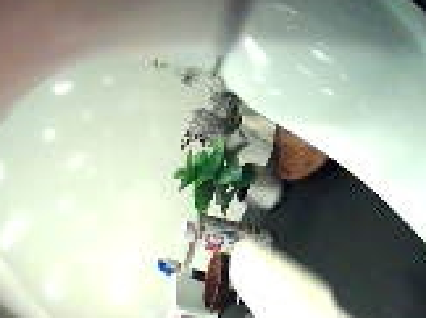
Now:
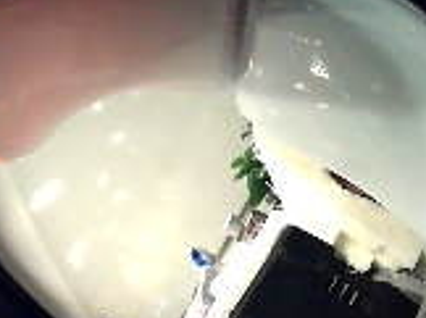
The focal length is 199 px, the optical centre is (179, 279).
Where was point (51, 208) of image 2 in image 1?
[19, 244]
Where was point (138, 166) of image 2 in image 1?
[94, 190]
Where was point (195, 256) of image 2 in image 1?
[162, 266]
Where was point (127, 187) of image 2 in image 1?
[88, 212]
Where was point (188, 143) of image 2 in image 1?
[136, 160]
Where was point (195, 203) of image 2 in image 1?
[155, 216]
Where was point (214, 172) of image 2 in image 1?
[166, 183]
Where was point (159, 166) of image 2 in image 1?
[114, 187]
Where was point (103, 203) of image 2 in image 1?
[68, 231]
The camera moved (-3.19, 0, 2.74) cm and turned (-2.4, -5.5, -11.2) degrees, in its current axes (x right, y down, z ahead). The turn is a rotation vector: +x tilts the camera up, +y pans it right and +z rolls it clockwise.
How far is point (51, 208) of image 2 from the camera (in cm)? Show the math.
Match in image 1: (19, 244)
Lens distortion: too large to triangulate
Estimated depth ≈ 107.0 cm
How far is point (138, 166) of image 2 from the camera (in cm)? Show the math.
Match in image 1: (94, 190)
Lens distortion: too large to triangulate
Estimated depth ≈ 71.0 cm
